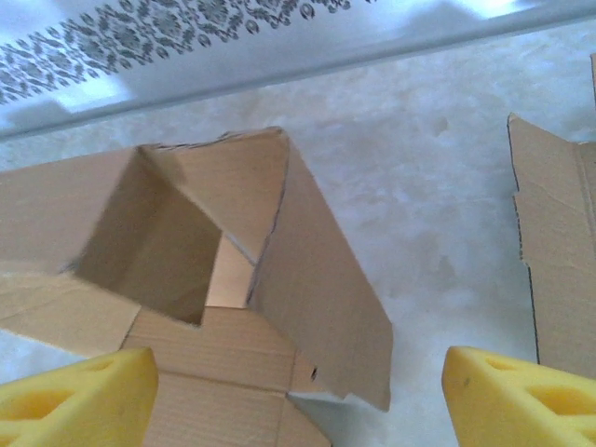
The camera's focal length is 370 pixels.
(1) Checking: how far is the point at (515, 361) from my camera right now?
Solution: 8.0 centimeters
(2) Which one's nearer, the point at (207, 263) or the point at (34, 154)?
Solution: the point at (207, 263)
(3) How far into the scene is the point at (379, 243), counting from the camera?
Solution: 23.8 centimeters
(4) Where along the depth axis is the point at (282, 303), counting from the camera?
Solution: 9.7 centimeters
